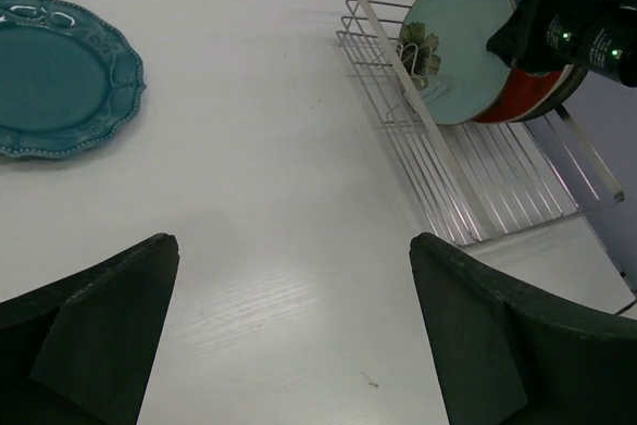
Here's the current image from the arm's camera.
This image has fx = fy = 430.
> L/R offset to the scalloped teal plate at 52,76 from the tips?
left 0.251 m
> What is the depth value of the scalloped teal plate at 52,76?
approx. 0.422 m
